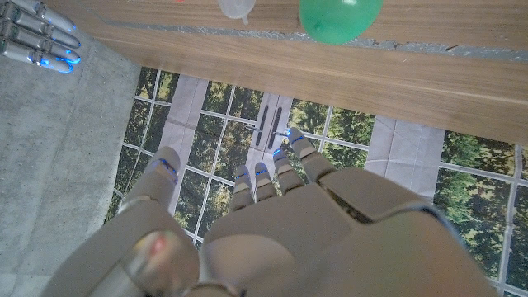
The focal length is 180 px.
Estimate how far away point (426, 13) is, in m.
0.199
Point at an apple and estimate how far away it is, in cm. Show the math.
Location: (340, 19)
Opposite edges: (300, 22), (373, 22)
Apparent size = 373 - 300 = 73 px
Actual size: about 6.2 cm
Distance from the camera = focal length * actual size / apparent size = 180 * 6.2 / 73 = 15.3 cm
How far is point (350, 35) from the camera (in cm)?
16.8
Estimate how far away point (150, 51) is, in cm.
59.6
